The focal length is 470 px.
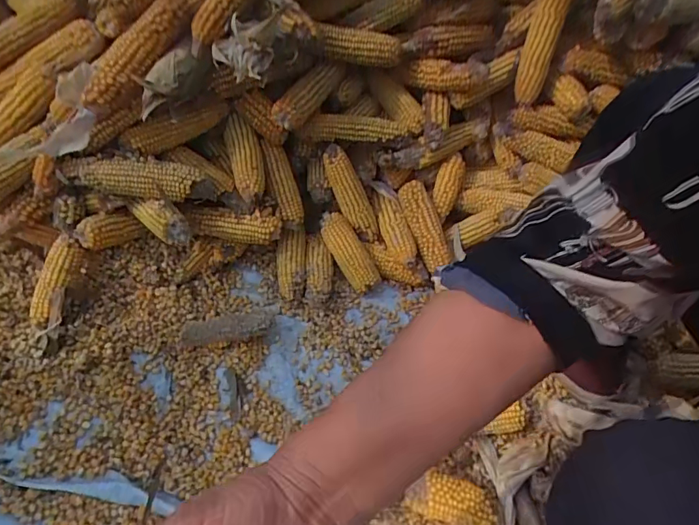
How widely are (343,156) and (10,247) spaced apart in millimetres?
538

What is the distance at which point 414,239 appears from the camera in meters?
0.79

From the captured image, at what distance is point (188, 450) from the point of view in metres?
0.62

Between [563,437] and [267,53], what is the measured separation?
2.102 ft

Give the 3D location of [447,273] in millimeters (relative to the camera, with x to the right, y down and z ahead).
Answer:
(64, 7, 309)

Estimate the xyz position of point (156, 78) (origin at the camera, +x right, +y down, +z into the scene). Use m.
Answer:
(-0.226, -0.215, 0.556)

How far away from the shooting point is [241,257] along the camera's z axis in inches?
31.80

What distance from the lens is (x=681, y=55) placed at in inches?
29.77

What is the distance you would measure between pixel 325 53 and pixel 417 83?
0.21m

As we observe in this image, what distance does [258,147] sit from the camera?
708 millimetres

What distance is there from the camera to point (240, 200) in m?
0.70

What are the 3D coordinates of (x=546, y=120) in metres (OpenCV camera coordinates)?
(0.323, -0.232, 0.777)

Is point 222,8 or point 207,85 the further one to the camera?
point 207,85

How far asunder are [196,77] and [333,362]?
44.1cm

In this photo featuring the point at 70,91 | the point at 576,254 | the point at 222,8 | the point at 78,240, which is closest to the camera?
the point at 576,254

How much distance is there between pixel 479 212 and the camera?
2.698 ft

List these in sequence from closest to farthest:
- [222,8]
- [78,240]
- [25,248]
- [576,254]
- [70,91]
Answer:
[576,254]
[222,8]
[70,91]
[78,240]
[25,248]

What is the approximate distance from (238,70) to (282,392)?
44.1 centimetres

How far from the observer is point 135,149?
2.067 feet

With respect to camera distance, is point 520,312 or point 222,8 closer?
point 520,312

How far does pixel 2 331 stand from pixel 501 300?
65.7 centimetres

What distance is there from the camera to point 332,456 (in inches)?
10.00

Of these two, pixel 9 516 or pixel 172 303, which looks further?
pixel 172 303
